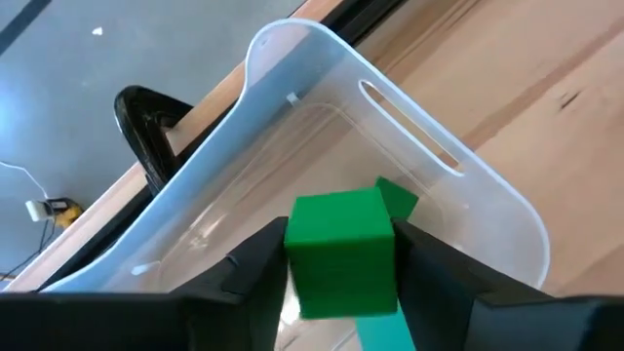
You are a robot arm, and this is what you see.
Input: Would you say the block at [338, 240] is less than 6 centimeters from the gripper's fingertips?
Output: yes
